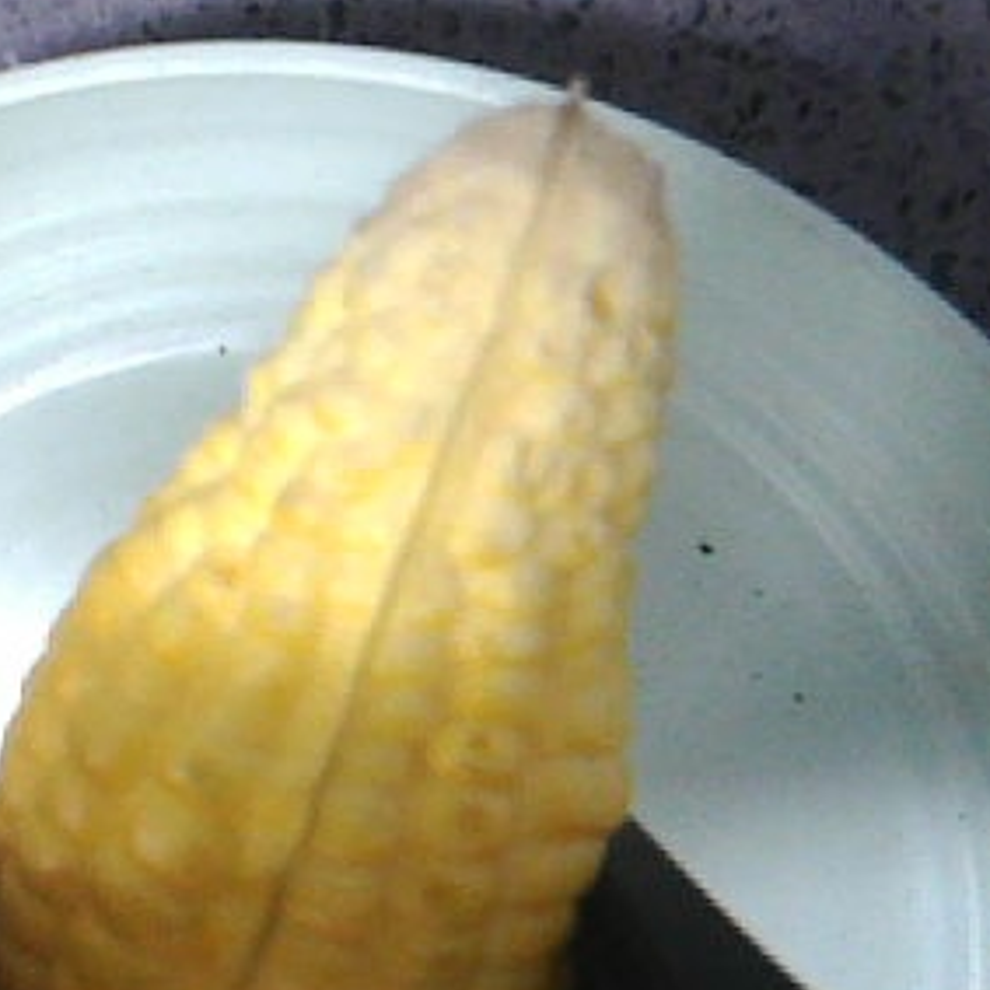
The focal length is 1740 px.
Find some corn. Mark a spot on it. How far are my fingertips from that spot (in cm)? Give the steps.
Where the fingertips would meet: pixel (258, 932), depth ≈ 12.0 cm
Corn: pixel (309, 795), depth ≈ 9.6 cm
Ahead = object depth - fingertip depth = 9.6 - 12.0 = -2.4 cm
Right of the fingertips ≈ 0.3 cm
Down from the fingertips ≈ -1.4 cm
Total distance = √(ahead² + right² + down²) = √((-2.4)² + 0.3² + (-1.4)²) = 2.8 cm
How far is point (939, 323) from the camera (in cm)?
15.9
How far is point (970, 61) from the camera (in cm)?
18.3
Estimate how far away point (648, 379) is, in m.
0.103
